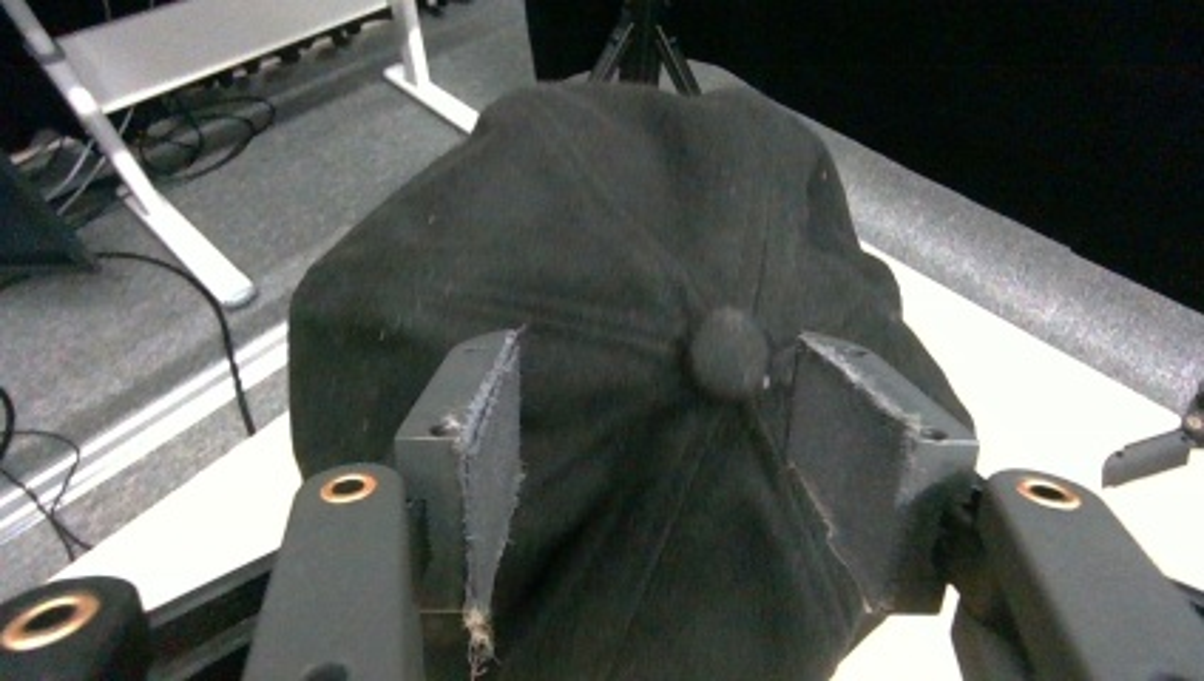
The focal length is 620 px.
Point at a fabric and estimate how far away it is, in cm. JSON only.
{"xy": [628, 228], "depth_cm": 14.8}
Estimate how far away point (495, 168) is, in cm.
16.5
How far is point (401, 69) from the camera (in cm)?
180.2
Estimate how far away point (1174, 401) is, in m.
1.11
